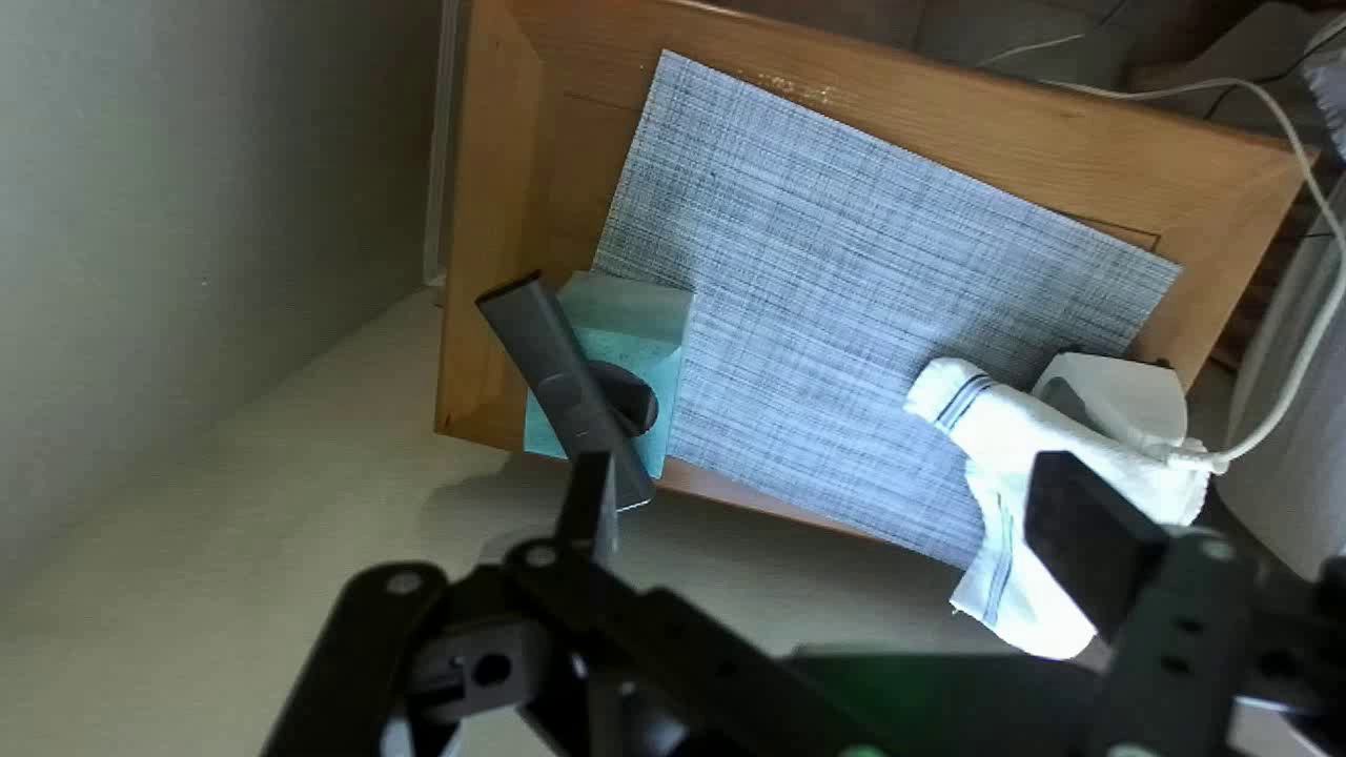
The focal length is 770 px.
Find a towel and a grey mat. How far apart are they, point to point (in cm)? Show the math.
Towel: pixel (1015, 452), depth ≈ 62.9 cm
Grey mat: pixel (841, 263), depth ≈ 64.8 cm
Offset in the image plane ≈ 20.9 cm
Depth offset = 64.8 - 62.9 = 1.9 cm
Total distance = √(offset in the image plane² + depth offset²) = √(20.9² + 1.9²) = 21.0 cm
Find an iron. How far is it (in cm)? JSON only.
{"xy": [1120, 394], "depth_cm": 57.6}
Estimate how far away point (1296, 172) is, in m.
0.580
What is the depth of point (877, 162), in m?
0.612
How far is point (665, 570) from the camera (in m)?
0.749
